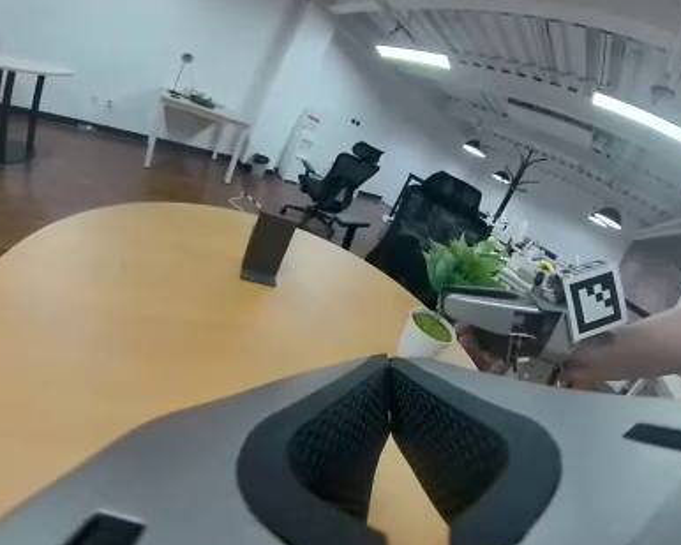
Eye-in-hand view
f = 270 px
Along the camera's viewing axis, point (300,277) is 2.3 feet out.
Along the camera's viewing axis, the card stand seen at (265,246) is 1.9 feet out.
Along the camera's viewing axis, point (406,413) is 0.3 feet out.
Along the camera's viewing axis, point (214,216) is 2.5 feet out.
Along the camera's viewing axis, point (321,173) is 15.7 feet out.
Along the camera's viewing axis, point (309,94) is 11.9 feet out.
